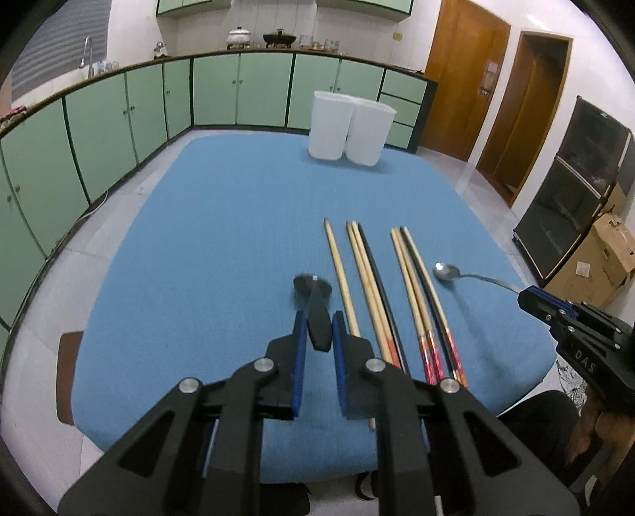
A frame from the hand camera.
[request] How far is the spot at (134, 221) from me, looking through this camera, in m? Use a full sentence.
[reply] The camera depth at the spot at (134, 221) is 0.261 metres.
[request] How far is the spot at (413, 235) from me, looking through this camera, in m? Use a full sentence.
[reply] The camera depth at the spot at (413, 235) is 0.319 metres.
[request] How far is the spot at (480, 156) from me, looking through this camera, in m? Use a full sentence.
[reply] The camera depth at the spot at (480, 156) is 2.267 metres.
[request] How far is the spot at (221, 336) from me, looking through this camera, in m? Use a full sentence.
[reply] The camera depth at the spot at (221, 336) is 0.185 metres.
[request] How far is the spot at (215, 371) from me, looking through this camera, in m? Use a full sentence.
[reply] The camera depth at the spot at (215, 371) is 0.164 metres.
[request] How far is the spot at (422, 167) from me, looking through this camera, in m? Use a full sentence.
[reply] The camera depth at the spot at (422, 167) is 0.519 metres.
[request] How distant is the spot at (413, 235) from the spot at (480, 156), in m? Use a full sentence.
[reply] Measured point to point, the spot at (480, 156) and the spot at (413, 235) are 2.910 metres apart.
